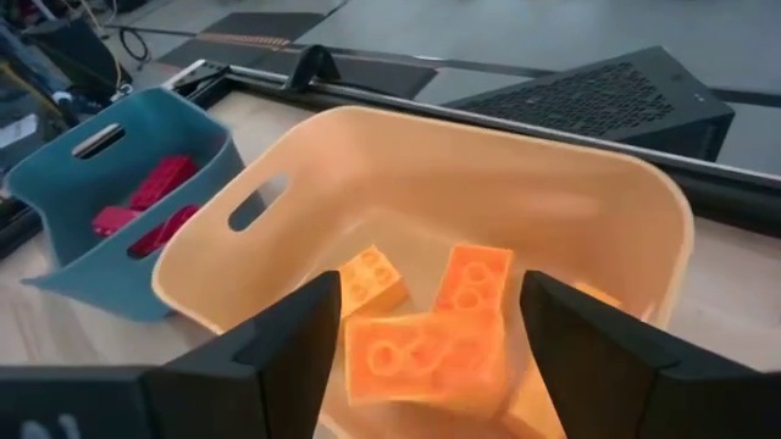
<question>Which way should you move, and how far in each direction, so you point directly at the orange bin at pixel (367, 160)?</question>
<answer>Left 2.8 centimetres; up 0.4 centimetres.</answer>
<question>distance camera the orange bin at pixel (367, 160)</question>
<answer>About 24.7 centimetres.</answer>
